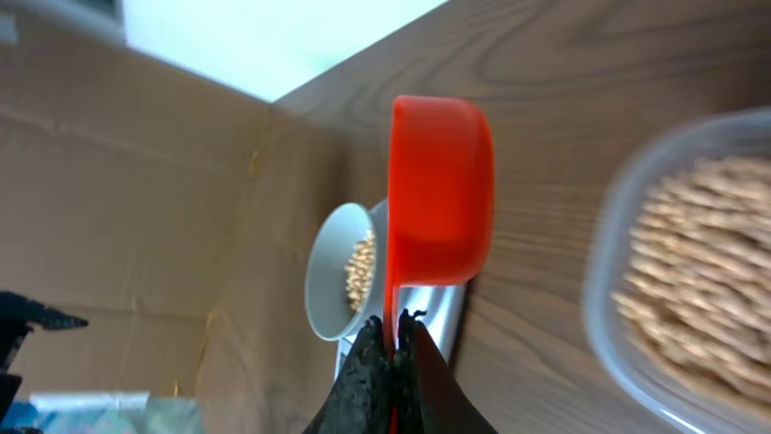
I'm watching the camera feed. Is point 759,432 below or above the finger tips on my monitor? below
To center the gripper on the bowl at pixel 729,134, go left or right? right
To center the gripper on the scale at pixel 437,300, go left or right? right
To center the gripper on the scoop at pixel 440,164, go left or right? right
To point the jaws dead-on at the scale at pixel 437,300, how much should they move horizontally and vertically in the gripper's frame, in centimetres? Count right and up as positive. [4.4, -12.1]
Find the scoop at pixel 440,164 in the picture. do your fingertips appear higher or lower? lower
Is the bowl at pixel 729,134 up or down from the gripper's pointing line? up
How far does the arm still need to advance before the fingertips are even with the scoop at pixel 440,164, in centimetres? 2.5
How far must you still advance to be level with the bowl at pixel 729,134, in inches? 2.8
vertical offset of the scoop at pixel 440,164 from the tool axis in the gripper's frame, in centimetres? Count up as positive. 4.1
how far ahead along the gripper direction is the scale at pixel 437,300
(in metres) 0.184
